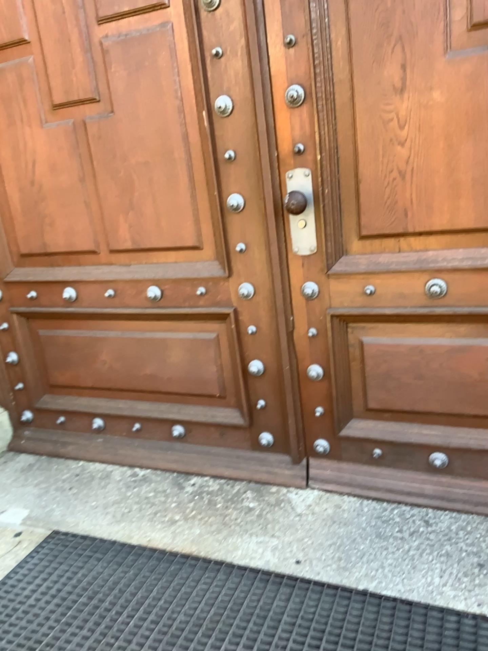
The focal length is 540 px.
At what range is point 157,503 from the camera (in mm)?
2018

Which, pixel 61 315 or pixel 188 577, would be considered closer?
pixel 188 577

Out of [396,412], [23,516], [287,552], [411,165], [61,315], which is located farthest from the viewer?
[61,315]

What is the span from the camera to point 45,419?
8.23ft

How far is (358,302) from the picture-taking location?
69.7 inches

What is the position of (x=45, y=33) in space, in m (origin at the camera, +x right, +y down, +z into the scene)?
(-0.69, -1.00, 1.91)

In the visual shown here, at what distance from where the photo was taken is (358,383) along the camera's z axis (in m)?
1.88

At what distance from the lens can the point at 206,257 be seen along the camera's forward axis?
1949 millimetres

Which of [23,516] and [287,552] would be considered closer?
[287,552]

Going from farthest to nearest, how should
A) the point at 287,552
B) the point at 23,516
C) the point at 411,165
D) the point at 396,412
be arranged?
the point at 23,516 → the point at 396,412 → the point at 287,552 → the point at 411,165

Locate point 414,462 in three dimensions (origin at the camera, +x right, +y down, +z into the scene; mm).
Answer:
(584, 492, 1854)

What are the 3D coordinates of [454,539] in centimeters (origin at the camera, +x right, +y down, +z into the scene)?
(65, 68, 167)

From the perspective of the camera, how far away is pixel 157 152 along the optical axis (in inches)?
74.4

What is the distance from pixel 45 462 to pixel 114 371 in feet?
1.80

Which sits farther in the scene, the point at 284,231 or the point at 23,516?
the point at 23,516

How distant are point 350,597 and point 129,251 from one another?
1.38 m

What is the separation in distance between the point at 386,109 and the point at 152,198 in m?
0.85

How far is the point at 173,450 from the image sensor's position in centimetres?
223

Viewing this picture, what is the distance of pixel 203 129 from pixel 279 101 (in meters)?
0.28

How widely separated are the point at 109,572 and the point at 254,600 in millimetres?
486

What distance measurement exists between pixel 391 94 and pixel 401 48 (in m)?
0.12

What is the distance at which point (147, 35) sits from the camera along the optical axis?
5.83 feet

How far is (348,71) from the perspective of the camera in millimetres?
1587
